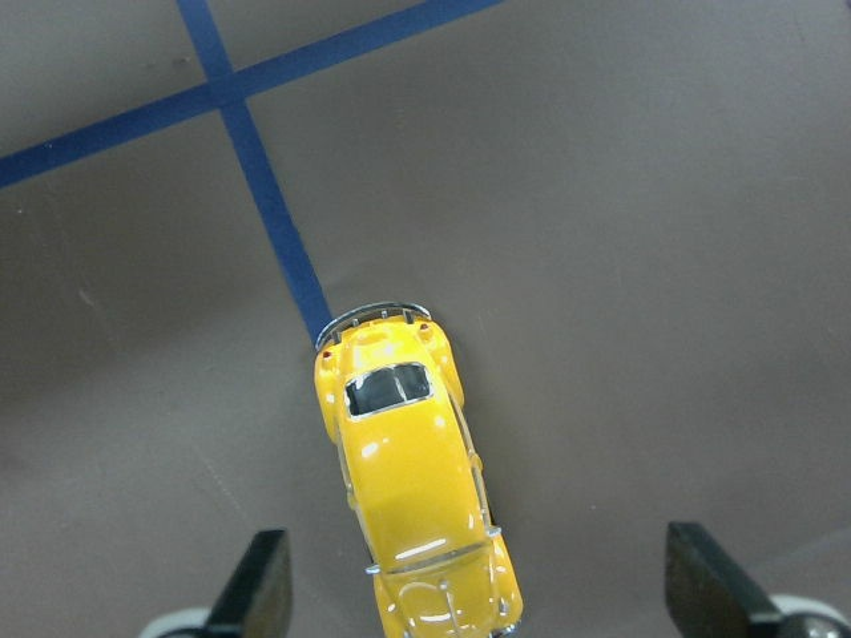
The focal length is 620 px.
Prompt: How far should I advance the hand so its fingertips are level with the yellow toy car (inches)? Digits only.
Response: 1.3

Prompt: What planar move lines the claw up with the yellow toy car, no forward motion (inches)? Digits only. Count left and up as positive.
Response: (0.9, 1.4)

